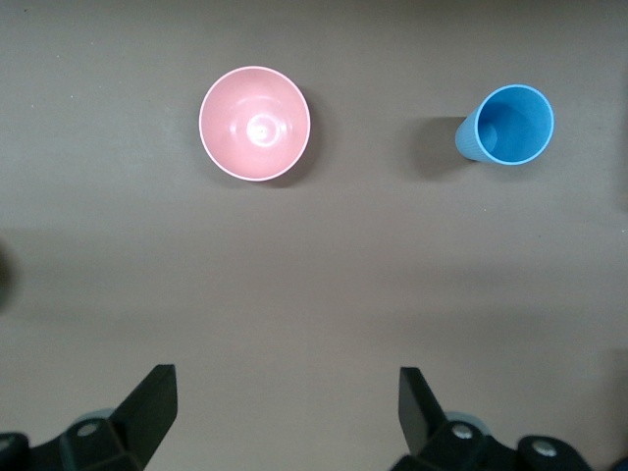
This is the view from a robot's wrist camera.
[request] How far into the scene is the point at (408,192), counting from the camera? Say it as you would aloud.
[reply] Fifty-one centimetres.
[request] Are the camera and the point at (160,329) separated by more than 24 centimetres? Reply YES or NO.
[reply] YES.
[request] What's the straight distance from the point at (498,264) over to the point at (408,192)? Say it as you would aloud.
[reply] Sixteen centimetres.
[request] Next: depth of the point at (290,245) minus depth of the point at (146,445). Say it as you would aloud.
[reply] Forty centimetres.
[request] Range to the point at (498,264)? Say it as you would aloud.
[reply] Fifty-two centimetres.
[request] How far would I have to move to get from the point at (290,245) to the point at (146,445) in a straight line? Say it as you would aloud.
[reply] Forty-one centimetres.
